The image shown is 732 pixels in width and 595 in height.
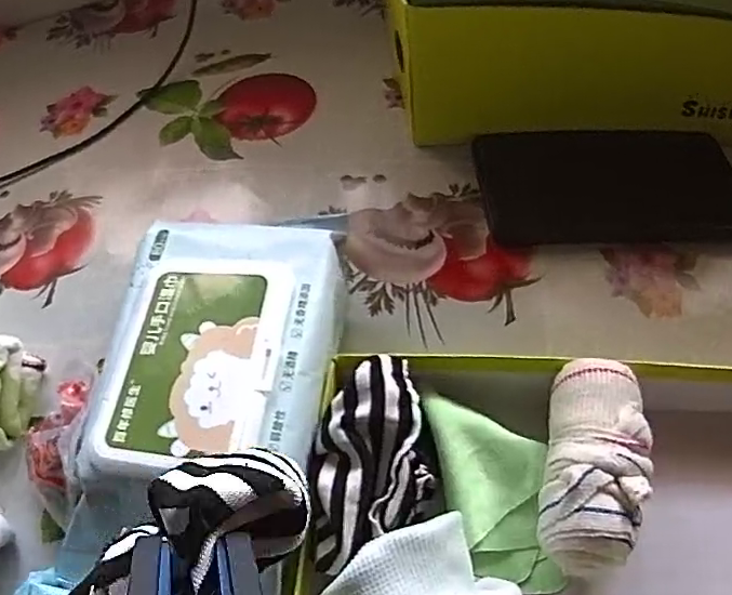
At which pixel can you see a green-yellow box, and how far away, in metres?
(608, 5), 0.304 metres

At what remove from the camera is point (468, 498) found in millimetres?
251

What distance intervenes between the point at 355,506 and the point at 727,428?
18.6 cm

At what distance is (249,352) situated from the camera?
0.24 meters

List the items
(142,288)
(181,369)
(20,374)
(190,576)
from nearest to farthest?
(190,576)
(181,369)
(142,288)
(20,374)

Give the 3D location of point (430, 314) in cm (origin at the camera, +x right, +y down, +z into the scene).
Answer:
(3.2, 0.8, 32.6)

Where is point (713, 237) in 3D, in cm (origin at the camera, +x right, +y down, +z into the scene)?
(19.9, -3.8, 34.0)

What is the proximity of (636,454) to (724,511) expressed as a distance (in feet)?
0.25

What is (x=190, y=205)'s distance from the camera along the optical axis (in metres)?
0.38

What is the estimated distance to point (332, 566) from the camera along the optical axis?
8.85 inches

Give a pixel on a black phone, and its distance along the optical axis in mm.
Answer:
(613, 189), 352 mm

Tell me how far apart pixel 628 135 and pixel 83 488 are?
0.35m

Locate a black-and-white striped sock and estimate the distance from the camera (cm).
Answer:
(229, 498), 11.8 cm

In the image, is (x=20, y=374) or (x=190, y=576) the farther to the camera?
(x=20, y=374)

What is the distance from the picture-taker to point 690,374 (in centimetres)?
26.6

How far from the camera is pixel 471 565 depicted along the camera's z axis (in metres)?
0.24

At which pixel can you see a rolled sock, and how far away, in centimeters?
[597,471], 22.7 centimeters

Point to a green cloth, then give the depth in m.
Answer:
(489, 481), 0.259 m

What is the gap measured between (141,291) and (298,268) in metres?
0.07

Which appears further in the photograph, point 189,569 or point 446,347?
point 446,347

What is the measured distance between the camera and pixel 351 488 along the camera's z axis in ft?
0.75

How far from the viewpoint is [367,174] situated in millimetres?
380
